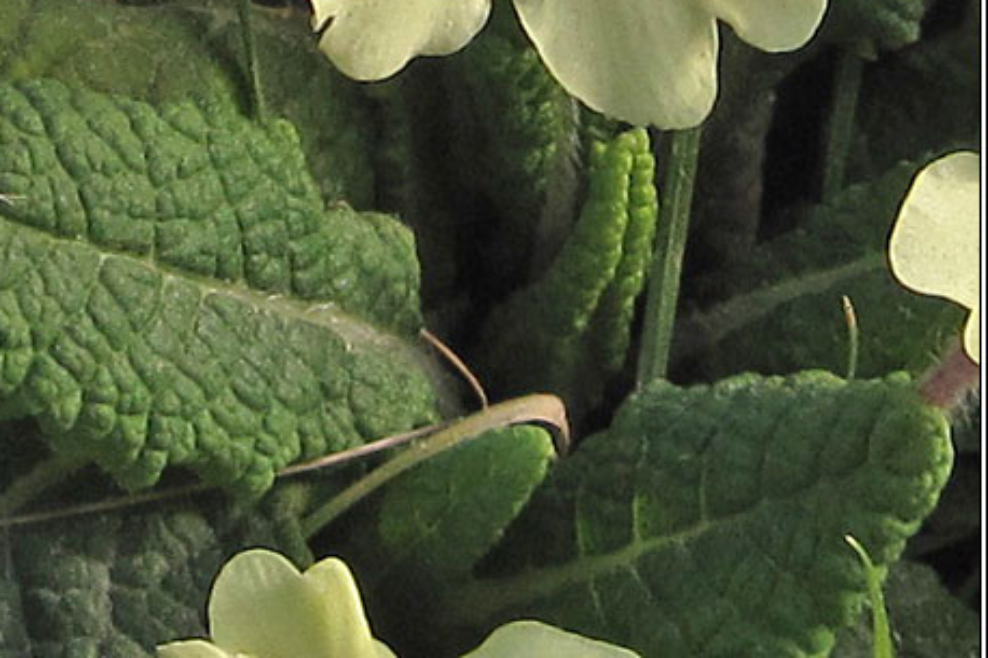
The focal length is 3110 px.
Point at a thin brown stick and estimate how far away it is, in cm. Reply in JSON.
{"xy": [149, 492], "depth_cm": 19.0}
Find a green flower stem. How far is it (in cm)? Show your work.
Position in the image: (667, 255)
Edges: (646, 385), (689, 128)
Apparent size = sqrt((689 - 646)**2 + (385 - 128)**2) = 261 px
Real size ~ 1.6 cm
Distance = focal length * real size / apparent size = 3110 * 1.6 / 261 = 19.1 cm
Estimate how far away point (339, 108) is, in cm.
19.9
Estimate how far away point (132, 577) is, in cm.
18.9
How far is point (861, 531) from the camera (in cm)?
17.3
